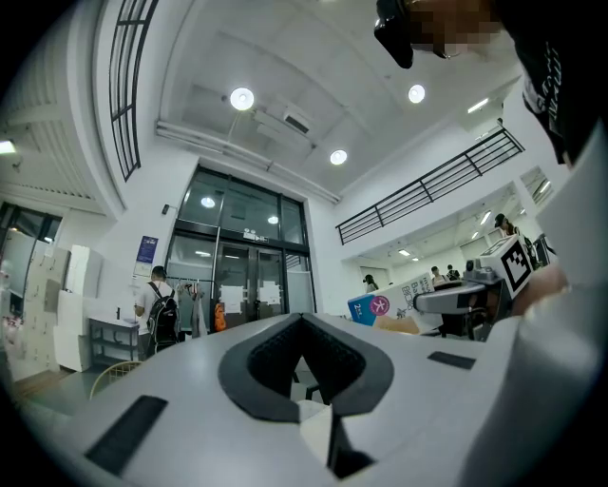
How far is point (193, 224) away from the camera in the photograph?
2650mm

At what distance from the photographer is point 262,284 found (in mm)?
3248

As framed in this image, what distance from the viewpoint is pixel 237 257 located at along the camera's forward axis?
121.95 inches

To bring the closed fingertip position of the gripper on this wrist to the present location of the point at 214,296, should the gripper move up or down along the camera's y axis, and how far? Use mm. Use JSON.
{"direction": "down", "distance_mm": 974}

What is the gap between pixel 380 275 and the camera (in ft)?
22.132

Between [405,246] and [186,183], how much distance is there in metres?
6.710

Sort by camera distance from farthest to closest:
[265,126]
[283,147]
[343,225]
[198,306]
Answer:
[343,225]
[283,147]
[265,126]
[198,306]

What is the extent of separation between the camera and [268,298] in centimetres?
320.8

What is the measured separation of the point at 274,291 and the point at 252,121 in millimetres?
4795

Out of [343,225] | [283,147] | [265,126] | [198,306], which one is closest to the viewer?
[198,306]

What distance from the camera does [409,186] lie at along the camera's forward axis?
3471mm

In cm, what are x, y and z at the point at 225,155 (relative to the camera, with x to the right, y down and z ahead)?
(-212.7, -249.4, 340.9)

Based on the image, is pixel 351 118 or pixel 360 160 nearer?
pixel 351 118

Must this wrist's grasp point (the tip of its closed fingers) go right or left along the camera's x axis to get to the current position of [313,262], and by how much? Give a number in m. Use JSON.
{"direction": "right", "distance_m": 0.358}

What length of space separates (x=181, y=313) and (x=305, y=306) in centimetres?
294.1

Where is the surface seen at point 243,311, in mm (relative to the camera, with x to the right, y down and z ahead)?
(-1212, 1438, 2756)

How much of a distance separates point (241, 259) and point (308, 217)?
2659 millimetres

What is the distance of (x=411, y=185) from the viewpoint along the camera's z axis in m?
3.390

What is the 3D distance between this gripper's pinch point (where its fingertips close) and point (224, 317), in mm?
3152

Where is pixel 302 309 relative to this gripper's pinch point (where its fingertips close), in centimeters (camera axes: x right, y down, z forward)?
(3.6, 175.0, 360.1)

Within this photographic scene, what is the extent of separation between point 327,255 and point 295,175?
279.6 cm

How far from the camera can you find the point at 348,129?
400.6 cm

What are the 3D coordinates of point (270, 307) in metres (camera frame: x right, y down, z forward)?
(-0.717, 1.500, 3.153)

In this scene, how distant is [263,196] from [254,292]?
2.940m

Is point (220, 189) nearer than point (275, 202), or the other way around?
point (220, 189)

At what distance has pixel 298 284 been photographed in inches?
155.73
